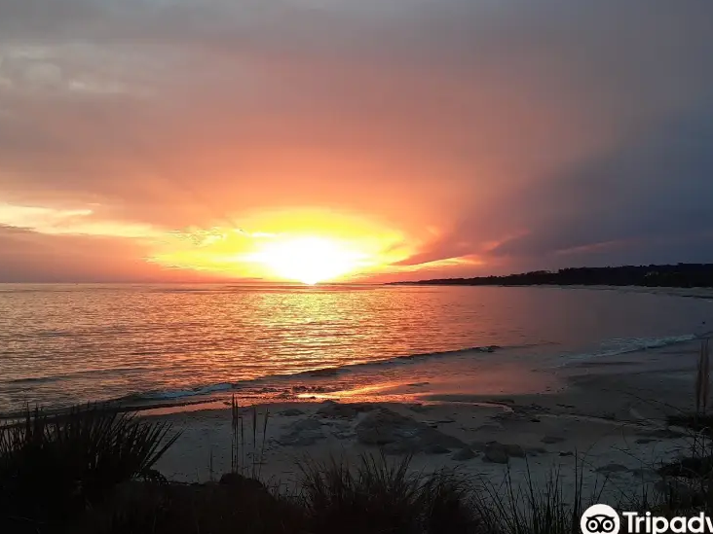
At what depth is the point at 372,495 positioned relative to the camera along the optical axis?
4484 mm

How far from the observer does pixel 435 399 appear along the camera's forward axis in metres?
15.4

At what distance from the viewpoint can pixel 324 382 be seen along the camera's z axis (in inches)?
742

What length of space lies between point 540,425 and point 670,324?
30153 mm

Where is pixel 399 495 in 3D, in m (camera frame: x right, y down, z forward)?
(0.35, 1.85, 4.56)

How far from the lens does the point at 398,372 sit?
20993 millimetres

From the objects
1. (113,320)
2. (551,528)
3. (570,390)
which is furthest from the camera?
(113,320)

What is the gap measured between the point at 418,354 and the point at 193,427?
571 inches

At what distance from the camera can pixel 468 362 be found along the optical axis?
74.7 feet

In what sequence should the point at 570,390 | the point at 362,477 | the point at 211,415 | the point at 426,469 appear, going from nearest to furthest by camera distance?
the point at 362,477, the point at 426,469, the point at 211,415, the point at 570,390

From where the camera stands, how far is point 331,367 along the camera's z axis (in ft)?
71.6

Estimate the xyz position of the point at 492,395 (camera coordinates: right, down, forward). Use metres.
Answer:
(3.79, 3.59, 15.79)

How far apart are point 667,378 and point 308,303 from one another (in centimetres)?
5964

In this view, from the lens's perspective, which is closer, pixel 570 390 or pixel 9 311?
pixel 570 390

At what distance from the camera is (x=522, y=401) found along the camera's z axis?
1488 cm

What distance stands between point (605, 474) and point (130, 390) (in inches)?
537

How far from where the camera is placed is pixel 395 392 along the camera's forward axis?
1701 centimetres

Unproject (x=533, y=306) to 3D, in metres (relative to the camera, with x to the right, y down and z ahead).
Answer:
(18.90, 4.30, 60.65)

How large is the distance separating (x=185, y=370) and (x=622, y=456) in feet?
51.4

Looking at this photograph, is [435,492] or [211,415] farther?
[211,415]

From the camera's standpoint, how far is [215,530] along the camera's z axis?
4.16 m

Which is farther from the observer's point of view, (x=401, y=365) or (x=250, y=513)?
(x=401, y=365)

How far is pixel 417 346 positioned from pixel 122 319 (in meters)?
24.5
